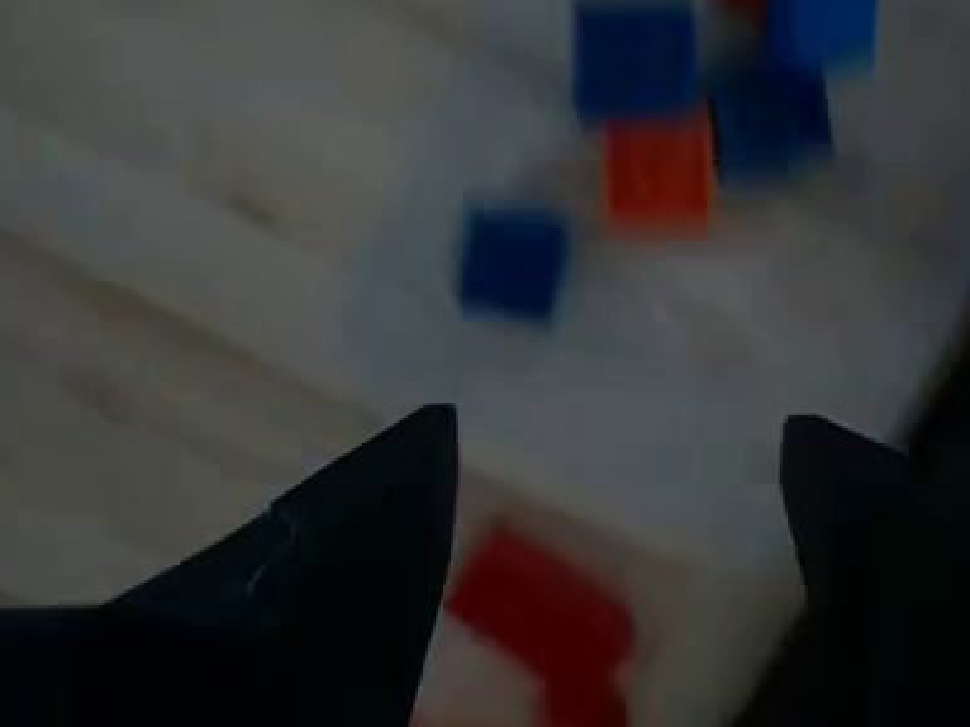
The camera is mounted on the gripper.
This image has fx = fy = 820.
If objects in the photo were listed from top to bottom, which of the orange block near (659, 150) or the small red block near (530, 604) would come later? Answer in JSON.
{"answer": "the small red block"}

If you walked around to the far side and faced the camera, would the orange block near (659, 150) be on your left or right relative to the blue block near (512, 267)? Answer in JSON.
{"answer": "left"}

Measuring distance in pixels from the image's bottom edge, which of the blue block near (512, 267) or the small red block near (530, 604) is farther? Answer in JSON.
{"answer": "the blue block"}

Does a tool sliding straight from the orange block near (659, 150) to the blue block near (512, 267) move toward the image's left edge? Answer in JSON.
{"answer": "yes"}

